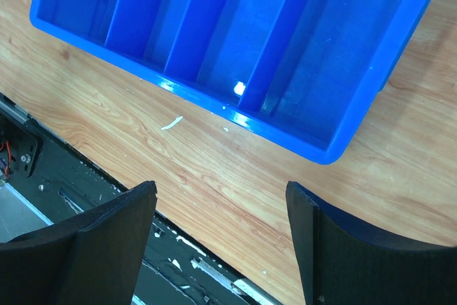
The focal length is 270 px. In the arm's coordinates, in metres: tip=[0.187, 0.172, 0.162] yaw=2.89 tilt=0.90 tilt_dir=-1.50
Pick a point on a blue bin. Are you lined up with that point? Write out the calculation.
Blue bin: at (283, 63)
Spot straight below the gripper: (278, 165)
Error right in the picture ≈ 0.006 m
Error up in the picture ≈ 0.104 m
Picture right, in the arm's axes = (cos(yaw), sin(yaw)) = (cos(2.89), sin(2.89)) = (-0.969, 0.249)
Picture up, in the arm's axes = (-sin(yaw), cos(yaw)) = (-0.249, -0.969)
Move = error right * picture right + error up * picture up = 0.006 * (-0.969, 0.249) + 0.104 * (-0.249, -0.969) = (-0.032, -0.099) m
Target = tip + move = (0.187, 0.172) + (-0.032, -0.099) = (0.155, 0.073) m
Distance to move = sqrt((-0.032)^2 + (-0.099)^2) = 0.104 m
Lined up (within 0.02 m)? 0.104 >= 0.02, so no
